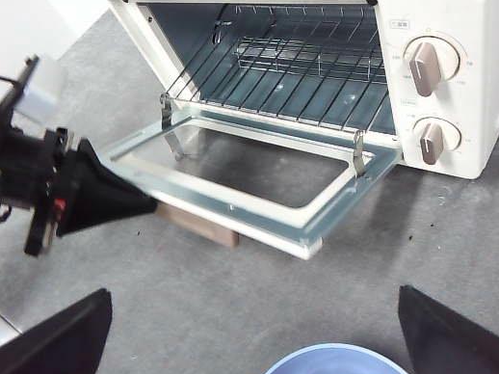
distance between the counter @ (226, 315) and the surface at (228, 166): 18.5 centimetres
camera proximity the steamer @ (438, 26) vs the counter @ (226, 315): the steamer
the surface at (214, 187) range from camera: 39.2 centimetres
